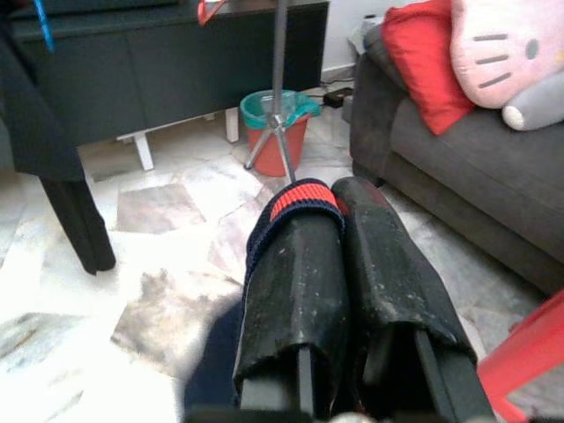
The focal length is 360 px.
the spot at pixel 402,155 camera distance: 111.8 cm
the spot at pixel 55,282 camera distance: 97.6 cm
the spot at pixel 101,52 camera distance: 97.8 cm
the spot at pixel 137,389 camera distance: 78.1 cm
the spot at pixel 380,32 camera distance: 103.3 cm
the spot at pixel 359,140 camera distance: 127.8 cm
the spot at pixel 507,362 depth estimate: 64.6 cm
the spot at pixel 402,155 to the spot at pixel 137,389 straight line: 95.7 cm
